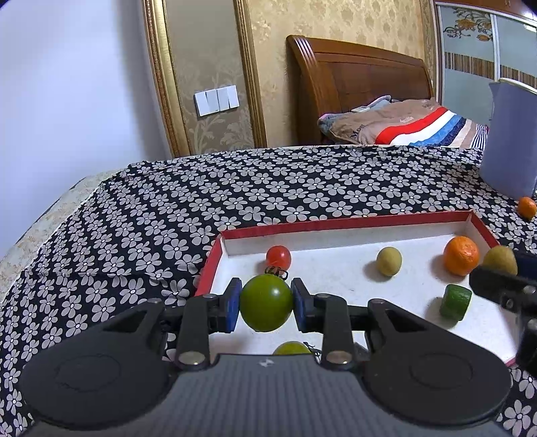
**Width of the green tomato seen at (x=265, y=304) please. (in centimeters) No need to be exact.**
3

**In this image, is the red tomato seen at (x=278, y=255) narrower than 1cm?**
No.

